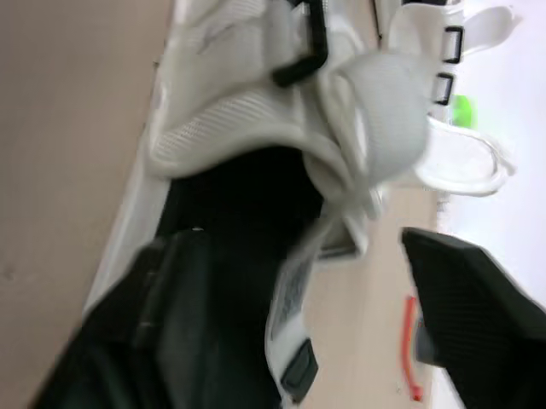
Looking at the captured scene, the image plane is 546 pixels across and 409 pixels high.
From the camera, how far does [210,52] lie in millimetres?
108

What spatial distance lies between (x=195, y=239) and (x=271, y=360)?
73 millimetres

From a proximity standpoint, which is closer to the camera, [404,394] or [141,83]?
[141,83]

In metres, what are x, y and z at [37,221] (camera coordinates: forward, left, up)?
(0.088, 0.063, -0.004)

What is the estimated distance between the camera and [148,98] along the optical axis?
11.4 centimetres

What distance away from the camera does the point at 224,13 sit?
0.369 ft

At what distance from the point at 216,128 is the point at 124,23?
5.1 cm

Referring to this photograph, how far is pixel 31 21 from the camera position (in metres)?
0.087

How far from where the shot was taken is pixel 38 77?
0.089 m

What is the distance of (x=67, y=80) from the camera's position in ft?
0.309

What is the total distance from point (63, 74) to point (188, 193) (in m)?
0.049

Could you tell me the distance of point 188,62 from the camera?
0.112 meters

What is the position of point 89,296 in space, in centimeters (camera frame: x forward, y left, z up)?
(9.8, 5.5, -2.7)

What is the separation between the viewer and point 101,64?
0.102 meters

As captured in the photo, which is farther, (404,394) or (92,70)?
(404,394)

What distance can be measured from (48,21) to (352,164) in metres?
0.092

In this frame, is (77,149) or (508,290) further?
(77,149)
